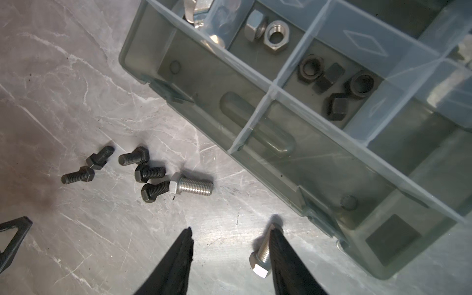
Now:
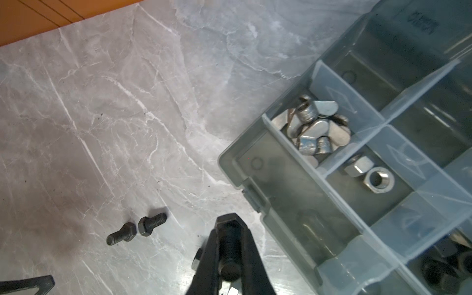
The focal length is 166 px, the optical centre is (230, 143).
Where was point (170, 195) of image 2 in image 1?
[111, 129]
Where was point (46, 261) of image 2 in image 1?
[33, 225]
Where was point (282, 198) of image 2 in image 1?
[202, 91]
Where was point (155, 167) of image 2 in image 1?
[92, 107]
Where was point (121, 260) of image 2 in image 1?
[90, 201]
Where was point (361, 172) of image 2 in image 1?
[254, 29]
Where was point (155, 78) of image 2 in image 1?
[65, 16]
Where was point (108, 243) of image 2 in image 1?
[64, 183]
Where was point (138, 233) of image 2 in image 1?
[95, 172]
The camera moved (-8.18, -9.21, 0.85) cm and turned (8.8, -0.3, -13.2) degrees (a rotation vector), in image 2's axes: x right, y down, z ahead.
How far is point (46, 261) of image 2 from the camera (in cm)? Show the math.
Match in image 1: (33, 225)
Lens distortion: small, but non-square pixels can throw off triangulation
Estimated depth ≈ 29.4 cm
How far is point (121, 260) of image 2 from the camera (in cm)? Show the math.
Match in image 1: (90, 201)
Lens distortion: small, but non-square pixels can throw off triangulation
Estimated depth ≈ 25.1 cm
